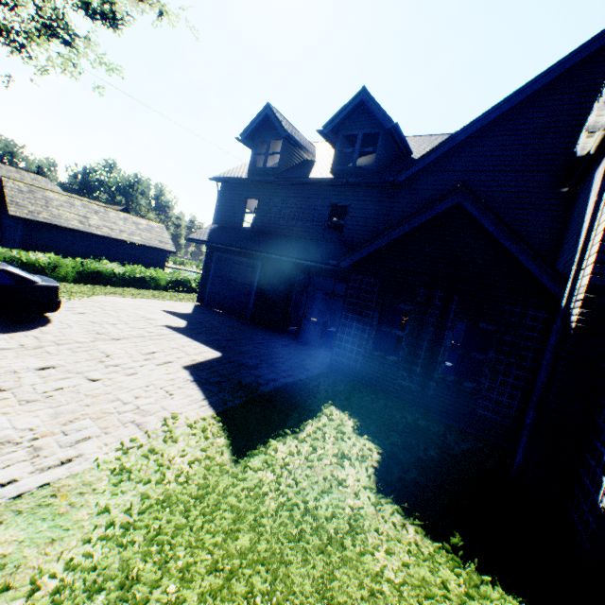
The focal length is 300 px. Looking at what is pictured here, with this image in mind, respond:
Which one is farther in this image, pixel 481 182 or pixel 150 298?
pixel 150 298

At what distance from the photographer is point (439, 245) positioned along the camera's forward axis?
8062 mm

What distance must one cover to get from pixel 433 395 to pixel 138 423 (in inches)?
268

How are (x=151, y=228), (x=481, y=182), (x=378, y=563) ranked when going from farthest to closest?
(x=151, y=228)
(x=481, y=182)
(x=378, y=563)

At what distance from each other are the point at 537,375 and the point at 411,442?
10.4ft

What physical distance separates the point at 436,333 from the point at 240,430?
18.0 ft

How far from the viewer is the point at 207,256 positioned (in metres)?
16.8

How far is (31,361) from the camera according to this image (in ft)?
21.2

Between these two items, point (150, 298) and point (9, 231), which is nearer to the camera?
point (150, 298)

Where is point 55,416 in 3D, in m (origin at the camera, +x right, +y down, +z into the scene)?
(-3.99, 1.84, 4.88)

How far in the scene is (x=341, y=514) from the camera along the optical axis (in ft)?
13.8

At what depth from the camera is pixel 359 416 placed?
668 cm

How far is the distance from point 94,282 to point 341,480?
21744 millimetres

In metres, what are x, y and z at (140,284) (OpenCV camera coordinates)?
(-12.19, -1.39, 22.75)

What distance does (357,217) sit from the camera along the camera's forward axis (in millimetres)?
12086

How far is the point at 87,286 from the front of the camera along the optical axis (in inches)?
697

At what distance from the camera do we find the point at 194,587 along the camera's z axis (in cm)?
296

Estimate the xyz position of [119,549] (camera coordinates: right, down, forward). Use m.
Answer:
(-1.95, 2.64, 3.23)

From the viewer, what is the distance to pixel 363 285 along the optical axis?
29.9 feet

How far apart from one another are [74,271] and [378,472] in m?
21.6

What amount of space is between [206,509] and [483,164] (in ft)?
38.4

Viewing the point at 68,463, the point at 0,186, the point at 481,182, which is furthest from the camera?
the point at 0,186
